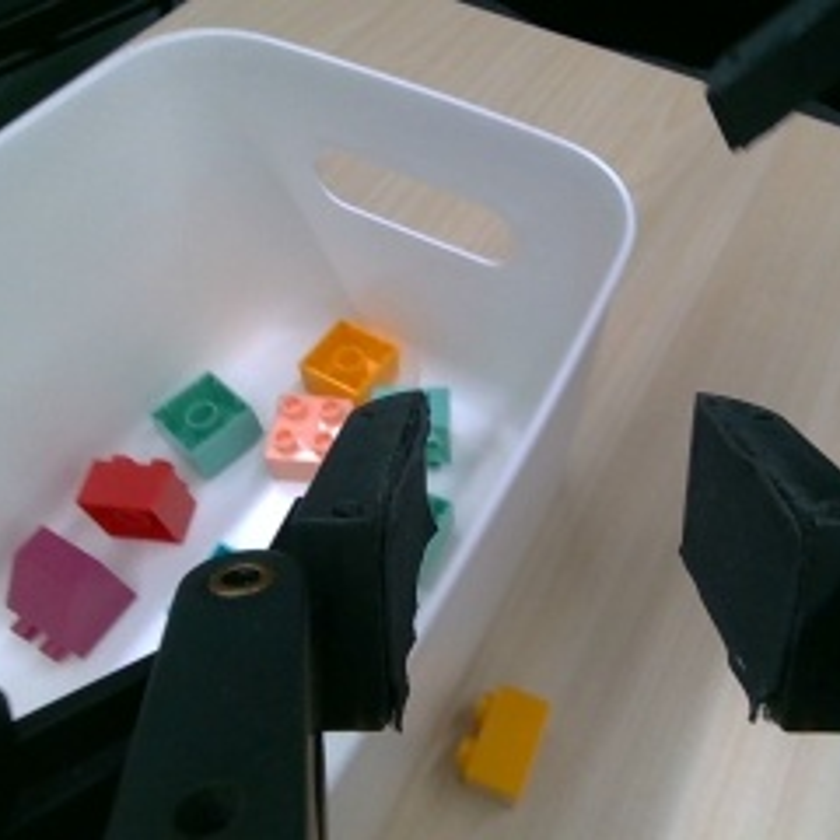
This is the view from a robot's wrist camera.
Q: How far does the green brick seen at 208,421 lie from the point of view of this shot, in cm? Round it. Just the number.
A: 32
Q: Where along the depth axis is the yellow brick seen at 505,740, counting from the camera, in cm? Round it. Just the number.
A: 25
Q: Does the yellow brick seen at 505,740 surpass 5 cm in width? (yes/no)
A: No
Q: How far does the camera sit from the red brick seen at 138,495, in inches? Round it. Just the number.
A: 11
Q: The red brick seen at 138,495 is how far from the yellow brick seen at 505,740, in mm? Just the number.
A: 160
